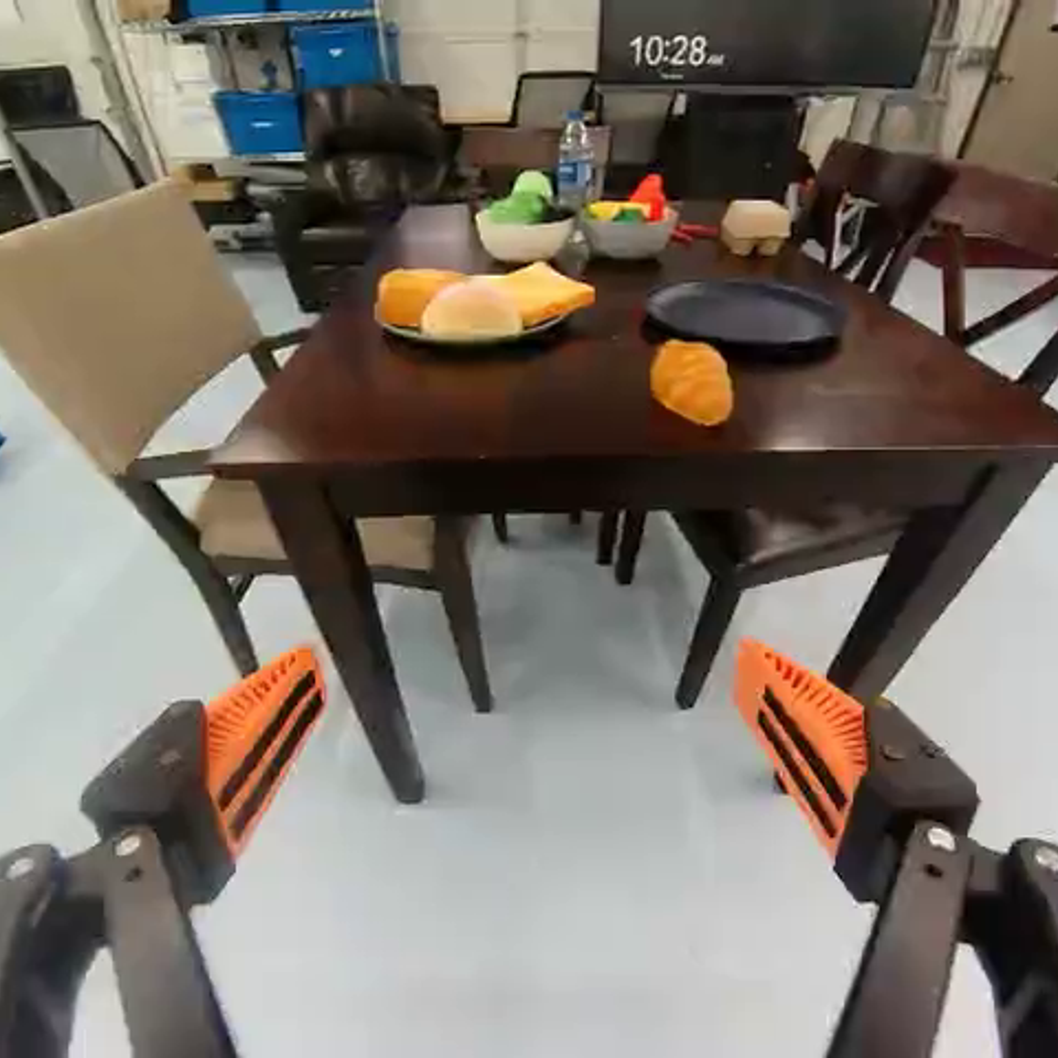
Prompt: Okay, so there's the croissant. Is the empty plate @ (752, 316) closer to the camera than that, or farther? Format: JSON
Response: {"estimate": "farther"}

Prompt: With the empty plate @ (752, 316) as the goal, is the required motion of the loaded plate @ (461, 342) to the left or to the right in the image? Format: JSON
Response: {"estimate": "right"}

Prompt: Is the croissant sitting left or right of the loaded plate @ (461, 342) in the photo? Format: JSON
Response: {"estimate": "right"}

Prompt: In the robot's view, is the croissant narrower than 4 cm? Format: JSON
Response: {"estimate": false}

